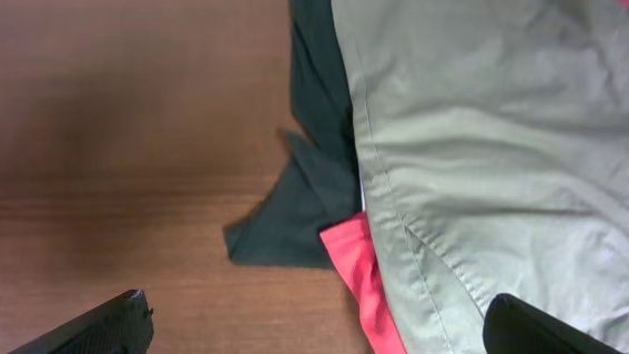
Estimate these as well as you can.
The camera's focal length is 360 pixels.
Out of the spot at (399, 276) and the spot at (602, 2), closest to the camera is the spot at (399, 276).
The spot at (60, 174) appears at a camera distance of thirty-six centimetres.
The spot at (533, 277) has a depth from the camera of twenty-seven centimetres.
